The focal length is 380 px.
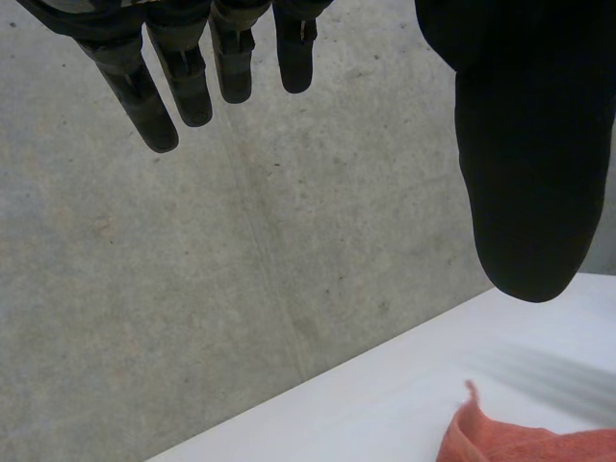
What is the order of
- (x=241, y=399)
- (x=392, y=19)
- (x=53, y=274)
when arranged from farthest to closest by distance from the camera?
1. (x=392, y=19)
2. (x=241, y=399)
3. (x=53, y=274)

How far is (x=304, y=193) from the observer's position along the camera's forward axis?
75.9cm

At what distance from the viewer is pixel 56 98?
1.992 ft

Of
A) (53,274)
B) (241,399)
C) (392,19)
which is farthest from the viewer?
(392,19)

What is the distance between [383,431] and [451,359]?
8.06 inches

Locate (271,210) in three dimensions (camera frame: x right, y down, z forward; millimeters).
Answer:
(-72, -46, 735)

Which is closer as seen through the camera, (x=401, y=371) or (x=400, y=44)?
(x=401, y=371)

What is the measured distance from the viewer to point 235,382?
2.317 ft

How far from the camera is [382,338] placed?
2.687ft

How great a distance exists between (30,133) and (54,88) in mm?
83

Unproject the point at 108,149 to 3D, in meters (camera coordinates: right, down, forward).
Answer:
(-0.339, -0.143, 0.634)

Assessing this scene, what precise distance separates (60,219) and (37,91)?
20.7 cm

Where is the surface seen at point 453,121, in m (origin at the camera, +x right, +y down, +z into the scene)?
(0.346, -0.269, 0.899)

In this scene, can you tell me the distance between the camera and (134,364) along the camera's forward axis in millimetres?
645

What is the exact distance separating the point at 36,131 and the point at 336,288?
0.594 m

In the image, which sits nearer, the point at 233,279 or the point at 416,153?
the point at 233,279

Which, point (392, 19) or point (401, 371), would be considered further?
point (392, 19)

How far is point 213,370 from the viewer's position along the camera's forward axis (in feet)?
2.271

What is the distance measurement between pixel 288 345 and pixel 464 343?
33.5 centimetres

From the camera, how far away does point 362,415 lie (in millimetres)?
584

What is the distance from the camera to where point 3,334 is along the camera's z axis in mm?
580

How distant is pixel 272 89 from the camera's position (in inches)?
29.04

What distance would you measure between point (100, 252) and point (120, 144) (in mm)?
186
